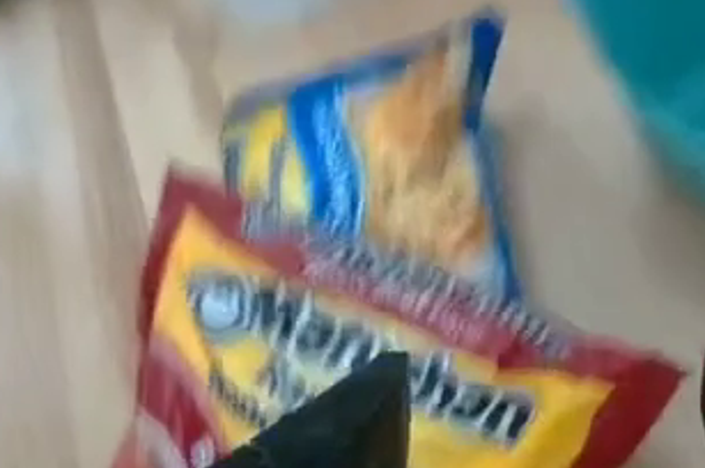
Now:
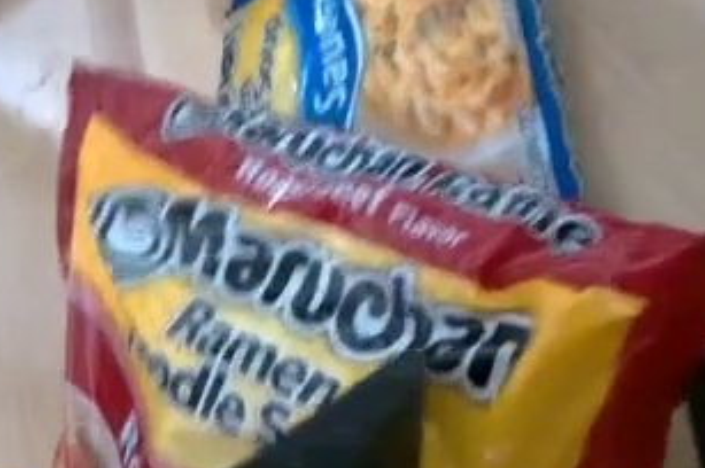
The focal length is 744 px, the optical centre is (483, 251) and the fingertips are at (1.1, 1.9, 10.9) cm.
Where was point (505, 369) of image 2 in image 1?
[509, 422]
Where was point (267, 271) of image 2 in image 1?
[330, 339]
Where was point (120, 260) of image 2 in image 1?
[211, 323]
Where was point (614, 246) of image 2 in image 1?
[589, 353]
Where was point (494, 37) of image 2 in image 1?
[468, 191]
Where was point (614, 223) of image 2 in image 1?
[583, 335]
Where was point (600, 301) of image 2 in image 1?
[579, 389]
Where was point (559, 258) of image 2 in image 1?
[550, 356]
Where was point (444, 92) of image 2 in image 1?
[431, 227]
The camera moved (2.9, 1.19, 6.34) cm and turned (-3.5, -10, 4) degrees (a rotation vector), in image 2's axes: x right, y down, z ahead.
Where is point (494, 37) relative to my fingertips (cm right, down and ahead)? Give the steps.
Match in image 1: (468, 191)
Lens distortion: small
Corrected for the turn = (468, 191) rotated by (3.5, 10, -4) degrees = (593, 141)
Disparity in y = 141 − 37 = 104 px
Pixels from centre = 141 − 251 = -110 px
Depth = (focal length × move down − pixels from centre × move ahead) ÷ disparity = (744 × 1.19 − (-110) × 6.34) ÷ 104 = (885.36 − (-697.4)) ÷ 104 = 1582.76 ÷ 104 = 15.2 cm
Right of the camera = (x − centre x) × depth ÷ focal length = (494 − 483) × 15.2 ÷ 744 = 0.2 cm
Down from the camera = (y − centre y) × depth ÷ focal length = (37 − 251) × 15.2 ÷ 744 = -4.4 cm
Offset = (right, down, depth) − fingertips = (0.2, -4.4, 15.2) − (1.1, 1.9, 10.9) = (-0.9, -6.3, 4.3) cm
Between the fingers? no
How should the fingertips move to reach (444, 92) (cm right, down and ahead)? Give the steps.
Match in image 1: (431, 227)
Lens distortion: small
Corrected for the turn = (431, 227) rotated by (3.5, 10, -4) degrees = (558, 180)
Disparity in x = 558 − 444 = 114 px
Pixels from centre = 558 − 483 = 75 px
Depth = (focal length × move right − pixels from centre × move ahead) ÷ disparity = (744 × 2.9 − 75 × 6.34) ÷ 114 = (2157.6 − 475.5) ÷ 114 = 1682.1 ÷ 114 = 14.8 cm
Right of the camera = (x − centre x) × depth ÷ focal length = (444 − 483) × 14.8 ÷ 744 = -0.8 cm
Down from the camera = (y − centre y) × depth ÷ focal length = (92 − 251) × 14.8 ÷ 744 = -3.2 cm
Offset = (right, down, depth) − fingertips = (-0.8, -3.2, 14.8) − (1.1, 1.9, 10.9) = (-1.9, -5.1, 3.9) cm
Between the fingers? no
